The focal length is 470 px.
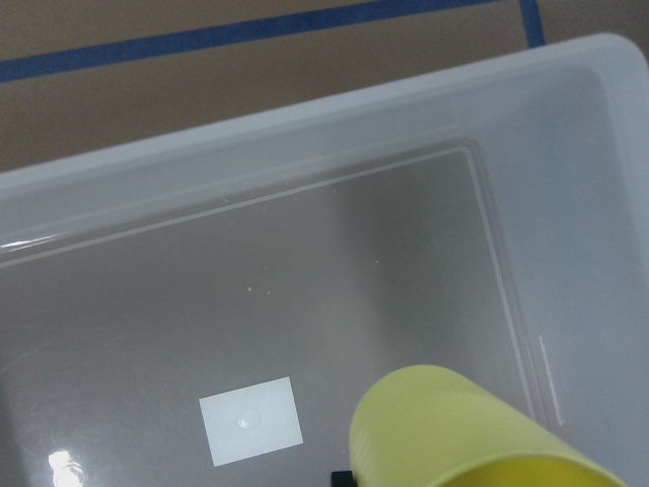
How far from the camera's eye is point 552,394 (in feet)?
0.825

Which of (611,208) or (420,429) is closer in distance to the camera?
(420,429)

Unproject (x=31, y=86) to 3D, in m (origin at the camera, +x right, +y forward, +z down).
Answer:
(-0.137, 0.220, -0.075)

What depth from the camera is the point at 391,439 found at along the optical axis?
14.5 cm

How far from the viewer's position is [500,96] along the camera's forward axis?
188 millimetres

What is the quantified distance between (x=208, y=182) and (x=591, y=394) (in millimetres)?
211

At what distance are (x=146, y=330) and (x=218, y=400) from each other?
0.161 ft

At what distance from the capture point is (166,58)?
0.746ft

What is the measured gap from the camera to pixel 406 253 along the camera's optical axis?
244 millimetres

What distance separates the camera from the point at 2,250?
0.219 meters

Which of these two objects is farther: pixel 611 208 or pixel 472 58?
pixel 472 58

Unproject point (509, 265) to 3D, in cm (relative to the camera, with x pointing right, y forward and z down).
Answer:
(9.7, 24.8, 1.0)

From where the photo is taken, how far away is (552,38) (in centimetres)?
25.2

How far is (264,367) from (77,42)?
18.0 centimetres

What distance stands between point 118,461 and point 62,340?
0.064 metres

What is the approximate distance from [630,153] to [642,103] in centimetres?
1.7

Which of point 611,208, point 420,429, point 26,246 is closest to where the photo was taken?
point 420,429

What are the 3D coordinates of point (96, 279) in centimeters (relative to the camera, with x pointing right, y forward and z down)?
(-10.9, 22.5, 1.6)

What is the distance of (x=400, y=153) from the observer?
0.792 ft

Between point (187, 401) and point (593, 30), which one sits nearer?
point (187, 401)

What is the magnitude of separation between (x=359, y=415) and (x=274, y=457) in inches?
3.40

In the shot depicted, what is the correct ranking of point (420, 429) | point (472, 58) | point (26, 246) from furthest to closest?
point (472, 58), point (26, 246), point (420, 429)

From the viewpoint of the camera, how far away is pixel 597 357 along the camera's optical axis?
0.696 feet
